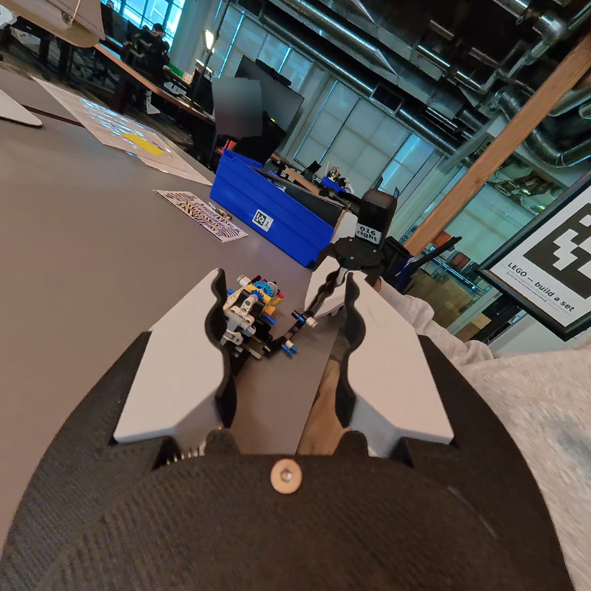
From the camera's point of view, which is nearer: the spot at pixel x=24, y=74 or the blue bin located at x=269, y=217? The blue bin located at x=269, y=217
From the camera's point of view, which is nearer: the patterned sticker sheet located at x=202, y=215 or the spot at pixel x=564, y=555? The spot at pixel x=564, y=555
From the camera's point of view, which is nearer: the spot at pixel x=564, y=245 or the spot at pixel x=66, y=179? The spot at pixel x=66, y=179
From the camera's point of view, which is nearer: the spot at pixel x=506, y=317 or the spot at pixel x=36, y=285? The spot at pixel x=36, y=285
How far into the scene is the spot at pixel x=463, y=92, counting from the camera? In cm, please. 380.0 cm
